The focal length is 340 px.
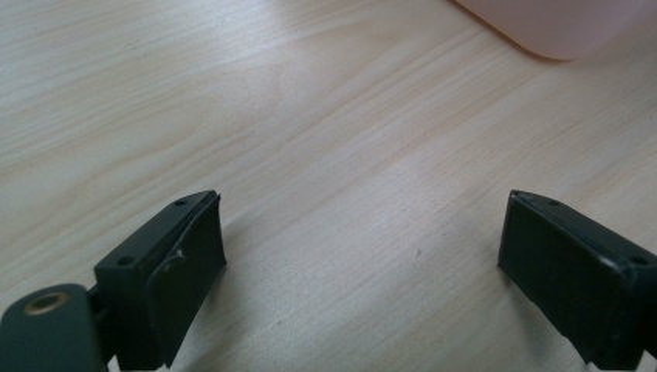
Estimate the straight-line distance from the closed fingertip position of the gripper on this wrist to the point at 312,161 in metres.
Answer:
0.028

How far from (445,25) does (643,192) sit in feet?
0.362

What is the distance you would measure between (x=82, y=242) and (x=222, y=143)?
2.29 inches

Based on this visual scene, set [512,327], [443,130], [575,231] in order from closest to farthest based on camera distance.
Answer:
1. [575,231]
2. [512,327]
3. [443,130]

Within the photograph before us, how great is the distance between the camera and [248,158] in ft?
0.425

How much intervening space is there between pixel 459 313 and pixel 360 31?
13.1cm

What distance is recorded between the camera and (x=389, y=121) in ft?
0.456

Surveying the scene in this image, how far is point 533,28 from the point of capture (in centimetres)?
14.7

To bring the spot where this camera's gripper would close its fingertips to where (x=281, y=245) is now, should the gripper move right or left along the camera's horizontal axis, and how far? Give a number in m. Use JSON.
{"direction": "left", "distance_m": 0.026}

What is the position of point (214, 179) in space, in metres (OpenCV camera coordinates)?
(-0.042, -0.003, 0.125)

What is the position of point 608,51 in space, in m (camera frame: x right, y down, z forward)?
(0.134, -0.065, 0.160)

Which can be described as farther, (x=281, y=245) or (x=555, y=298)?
(x=281, y=245)

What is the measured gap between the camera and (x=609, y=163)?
0.133 meters

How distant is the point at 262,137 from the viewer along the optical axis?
5.28 inches

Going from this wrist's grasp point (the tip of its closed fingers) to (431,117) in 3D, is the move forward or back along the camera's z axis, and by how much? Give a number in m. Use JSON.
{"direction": "forward", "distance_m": 0.027}

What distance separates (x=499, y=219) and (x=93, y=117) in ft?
0.538

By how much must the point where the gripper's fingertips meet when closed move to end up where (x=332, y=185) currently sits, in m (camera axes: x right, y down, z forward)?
(-0.008, -0.008, 0.012)

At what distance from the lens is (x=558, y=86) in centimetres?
15.0

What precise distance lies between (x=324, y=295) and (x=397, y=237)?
1.25 inches

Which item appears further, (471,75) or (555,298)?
(471,75)

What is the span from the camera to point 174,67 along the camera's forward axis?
0.150 metres

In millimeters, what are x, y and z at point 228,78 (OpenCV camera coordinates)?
(-44, -48, 148)

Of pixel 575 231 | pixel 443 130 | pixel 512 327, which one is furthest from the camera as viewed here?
pixel 443 130

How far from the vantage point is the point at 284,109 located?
0.462 ft

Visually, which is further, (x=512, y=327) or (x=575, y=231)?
(x=512, y=327)

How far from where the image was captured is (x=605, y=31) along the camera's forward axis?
5.42 inches

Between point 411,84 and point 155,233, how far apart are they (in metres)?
0.121
